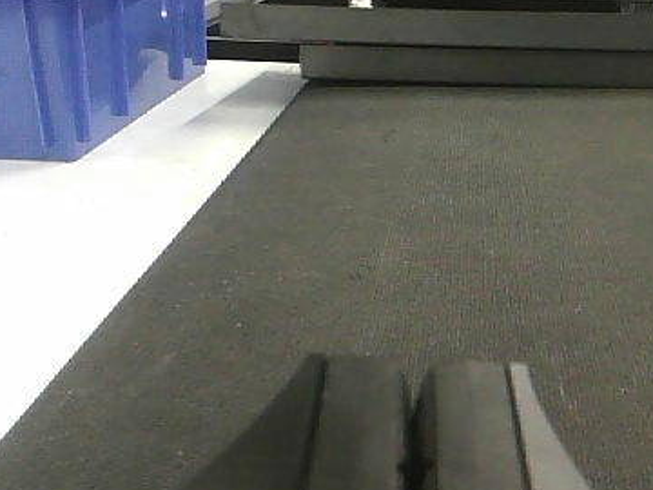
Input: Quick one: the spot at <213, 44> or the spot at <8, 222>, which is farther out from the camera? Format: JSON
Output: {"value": "spot at <213, 44>"}
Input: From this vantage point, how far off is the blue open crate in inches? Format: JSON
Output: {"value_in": 29.8}
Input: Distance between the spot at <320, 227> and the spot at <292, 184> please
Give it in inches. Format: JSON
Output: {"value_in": 4.3}
